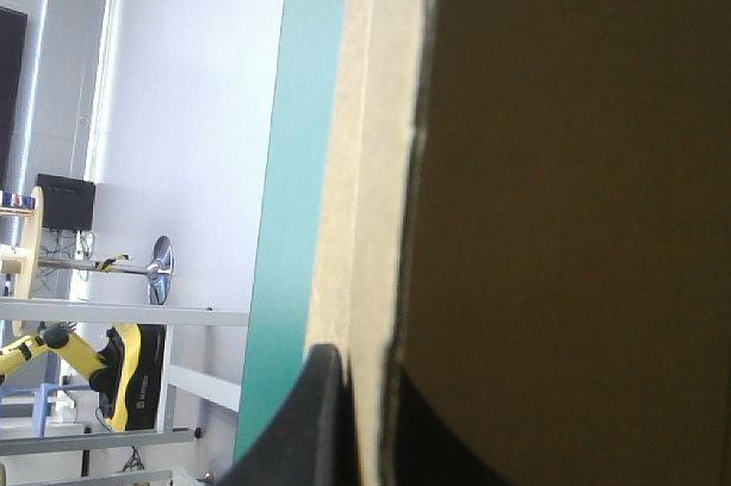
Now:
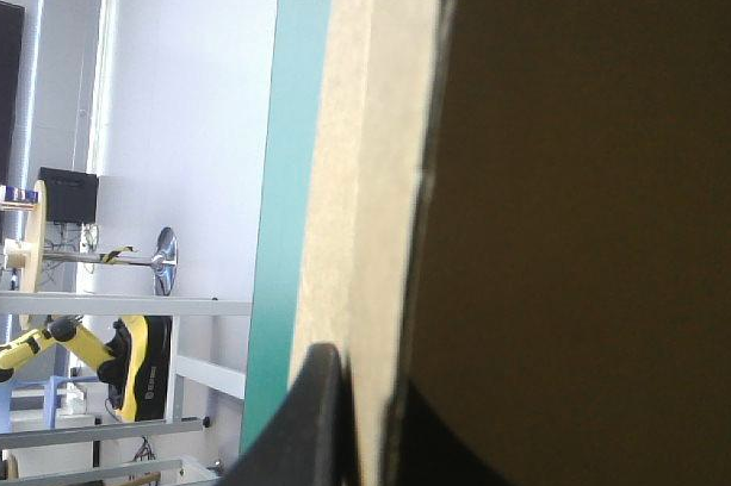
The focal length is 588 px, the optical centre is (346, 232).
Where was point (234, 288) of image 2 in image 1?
[230, 299]
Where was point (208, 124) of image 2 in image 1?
[207, 134]
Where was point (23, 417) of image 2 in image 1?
[12, 424]
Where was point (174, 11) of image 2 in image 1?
[177, 22]
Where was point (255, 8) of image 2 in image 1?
[258, 21]
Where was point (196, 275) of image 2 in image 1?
[191, 285]
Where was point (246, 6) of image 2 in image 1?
[248, 19]
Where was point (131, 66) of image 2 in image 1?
[132, 74]
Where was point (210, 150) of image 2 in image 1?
[209, 160]
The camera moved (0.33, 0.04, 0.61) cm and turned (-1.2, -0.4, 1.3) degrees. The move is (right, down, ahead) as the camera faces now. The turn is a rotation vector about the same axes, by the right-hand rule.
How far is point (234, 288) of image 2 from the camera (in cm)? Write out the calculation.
Same point in image 1: (230, 299)
Lens distortion: small
Without the rotation = (230, 299) rotated by (1.2, 0.4, -1.3) degrees = (236, 289)
Disparity in x = 236 − 234 = 2 px, too small to triangulate
Depth ≈ 252.9 cm
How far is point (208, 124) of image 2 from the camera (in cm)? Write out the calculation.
Same point in image 1: (207, 134)
Lens distortion: small
Without the rotation = (207, 134) rotated by (1.2, 0.4, -1.3) degrees = (208, 125)
Disparity in y = 125 − 124 = 1 px, too small to triangulate
Depth ≈ 285.6 cm
